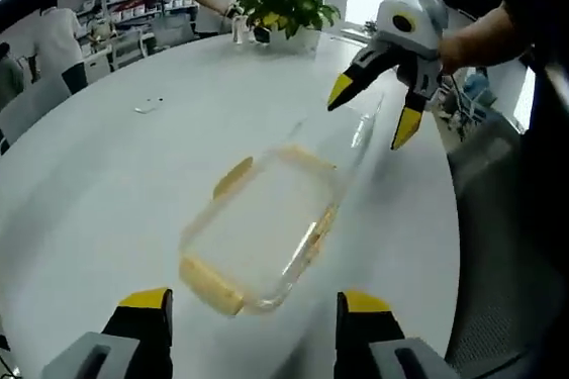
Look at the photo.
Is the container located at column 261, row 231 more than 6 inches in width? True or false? false
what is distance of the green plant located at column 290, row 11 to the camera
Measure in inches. 20.9 inches
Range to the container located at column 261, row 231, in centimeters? 20.4 centimeters
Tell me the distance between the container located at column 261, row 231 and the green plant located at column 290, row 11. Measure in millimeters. 744 millimeters
